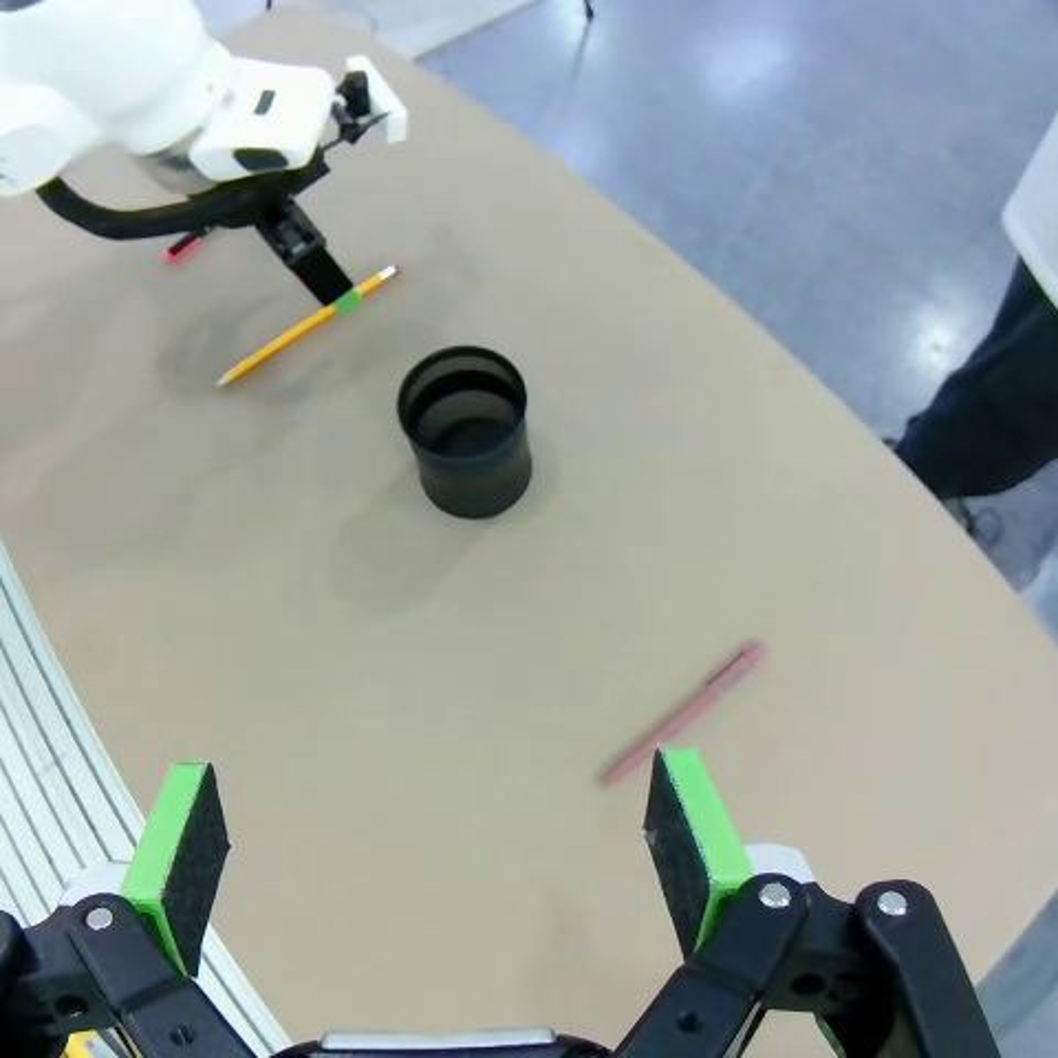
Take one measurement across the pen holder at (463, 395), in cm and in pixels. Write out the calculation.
True span: about 11.6 cm
Opposite edges: (458, 346), (469, 516)
Span in pixels = sqrt((469 - 458)^2 + (516 - 346)^2) = 170 px
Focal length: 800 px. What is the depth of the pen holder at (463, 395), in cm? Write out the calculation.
Distance = focal length * true span / span in pixels = 800 * 11.6 / 170 = 54.6 cm
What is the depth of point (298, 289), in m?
0.67
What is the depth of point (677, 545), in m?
0.54
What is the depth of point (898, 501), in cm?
52.0
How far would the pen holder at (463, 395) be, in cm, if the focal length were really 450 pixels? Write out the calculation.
Distance = focal length * true span / span in pixels = 450 * 11.6 / 170 = 30.7 cm
